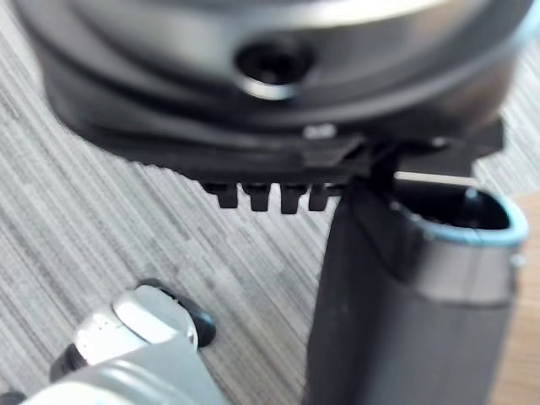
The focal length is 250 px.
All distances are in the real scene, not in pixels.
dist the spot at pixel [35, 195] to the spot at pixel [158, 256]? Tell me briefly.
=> Roughly 26.6 centimetres in a straight line.
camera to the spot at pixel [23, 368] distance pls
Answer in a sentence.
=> The depth is 43.0 centimetres.
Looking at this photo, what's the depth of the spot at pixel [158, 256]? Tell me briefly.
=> 54.7 centimetres.
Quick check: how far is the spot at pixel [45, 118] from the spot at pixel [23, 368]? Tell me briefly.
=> Around 49.7 centimetres, point to point.
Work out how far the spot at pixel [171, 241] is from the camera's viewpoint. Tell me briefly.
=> Maybe 56.3 centimetres.
